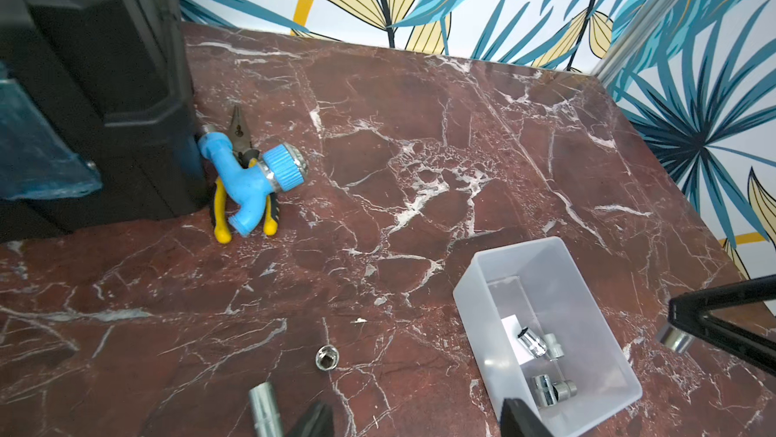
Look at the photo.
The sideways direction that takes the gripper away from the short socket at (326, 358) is right.
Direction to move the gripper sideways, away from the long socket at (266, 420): right.
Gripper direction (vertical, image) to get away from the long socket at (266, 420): up.
